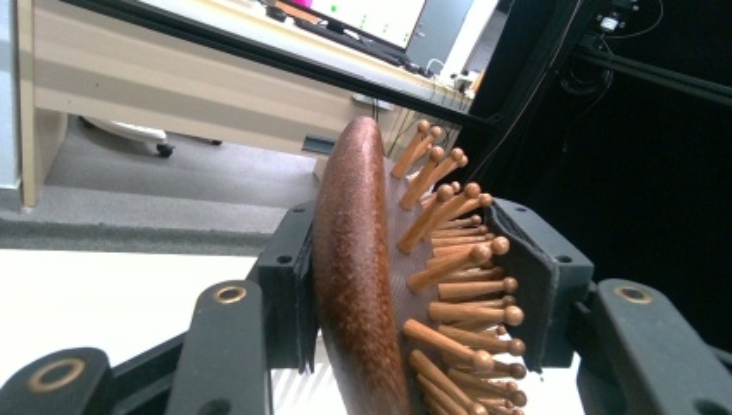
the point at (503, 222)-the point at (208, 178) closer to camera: the point at (503, 222)
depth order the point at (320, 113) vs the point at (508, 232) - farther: the point at (320, 113)
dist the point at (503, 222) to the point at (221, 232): 54.0 inches
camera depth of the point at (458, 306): 3.5 inches
